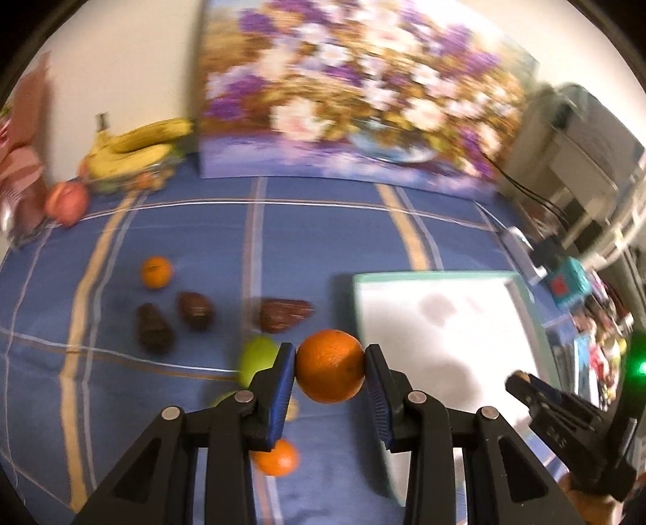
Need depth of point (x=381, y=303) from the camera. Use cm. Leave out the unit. 26.6
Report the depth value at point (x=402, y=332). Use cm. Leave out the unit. 25.2
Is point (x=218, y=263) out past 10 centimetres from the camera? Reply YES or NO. YES
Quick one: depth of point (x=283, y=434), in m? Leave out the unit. 0.182
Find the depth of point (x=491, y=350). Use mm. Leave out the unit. 258
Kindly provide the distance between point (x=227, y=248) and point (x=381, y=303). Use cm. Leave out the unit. 18.6
